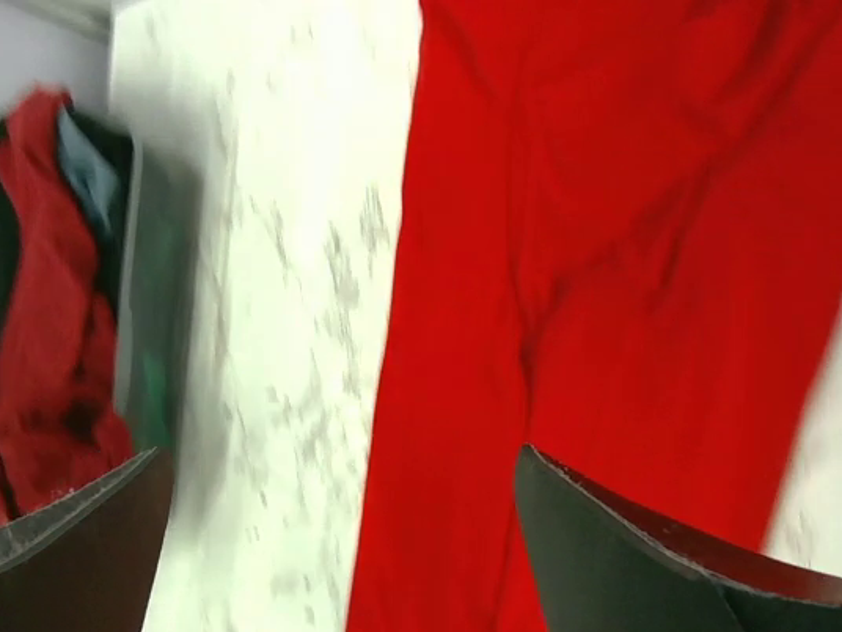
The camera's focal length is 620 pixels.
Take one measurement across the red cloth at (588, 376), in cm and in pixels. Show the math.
True span ~ 24.2 cm
Endpoints: (386, 353), (801, 402)
Span in pixels = sqrt((801 - 386)**2 + (402 - 353)**2) = 418 px
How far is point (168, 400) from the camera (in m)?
0.612
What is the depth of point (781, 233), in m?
0.277
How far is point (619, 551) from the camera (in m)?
0.092
